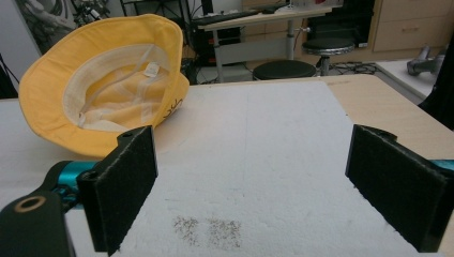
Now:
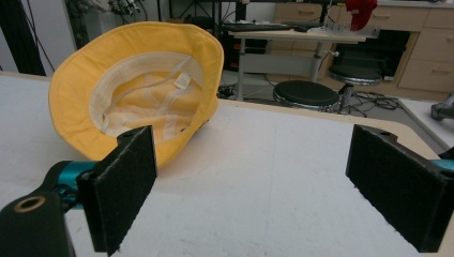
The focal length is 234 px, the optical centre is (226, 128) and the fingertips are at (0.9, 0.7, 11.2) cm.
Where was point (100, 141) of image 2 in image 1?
[78, 134]
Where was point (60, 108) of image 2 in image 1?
[33, 110]
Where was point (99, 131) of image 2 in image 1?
[76, 126]
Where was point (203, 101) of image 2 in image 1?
[170, 79]
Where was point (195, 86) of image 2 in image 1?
[164, 72]
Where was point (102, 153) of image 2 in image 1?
[81, 144]
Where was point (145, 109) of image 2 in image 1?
[120, 104]
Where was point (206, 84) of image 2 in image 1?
[170, 65]
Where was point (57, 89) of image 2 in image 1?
[27, 93]
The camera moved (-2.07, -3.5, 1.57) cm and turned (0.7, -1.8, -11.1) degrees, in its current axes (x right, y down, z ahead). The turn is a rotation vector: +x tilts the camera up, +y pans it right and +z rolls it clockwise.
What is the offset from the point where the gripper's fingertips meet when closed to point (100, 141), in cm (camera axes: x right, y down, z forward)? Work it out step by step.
Same point in image 1: (78, 134)
Lens distortion: small
Corrected for the turn = (78, 134) rotated by (-0.7, 1.8, 11.1) degrees = (89, 109)
Disparity in y = 109 - 141 = -32 px
Pixels from centre = 109 - 128 = -19 px
Depth = (focal length · move down - pixels from centre · move ahead) / disparity = (234 · (-3.5) - (-19) · 1.57) / (-32) = (-819 - (-29.83)) / (-32) = -789.17 / (-32) = 24.7 cm
Right of the camera ≈ -13.5 cm
Down from the camera ≈ 1.5 cm
From the fingertips = (right, down, depth) - fingertips = (-13.5, 1.5, 24.7) - (0.9, 0.7, 11.2) = (-14.4, 0.8, 13.5) cm
Would the fingertips close on that exact spot? no
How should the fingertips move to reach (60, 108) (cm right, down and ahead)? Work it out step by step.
Same point in image 1: (33, 110)
Lens distortion: small
Corrected for the turn = (33, 110) rotated by (-0.7, 1.8, 11.1) degrees = (52, 78)
Disparity in y = 78 - 108 = -30 px
Pixels from centre = 78 - 128 = -50 px
Depth = (focal length · move down - pixels from centre · move ahead) / disparity = (234 · (-3.5) - (-50) · 1.57) / (-30) = (-819 - (-78.5)) / (-30) = -740.5 / (-30) = 24.7 cm
Right of the camera ≈ -17.8 cm
Down from the camera ≈ -2.1 cm
From the fingertips = (right, down, depth) - fingertips = (-17.8, -2.1, 24.7) - (0.9, 0.7, 11.2) = (-18.7, -2.8, 13.5) cm
Would the fingertips close on that exact spot? no
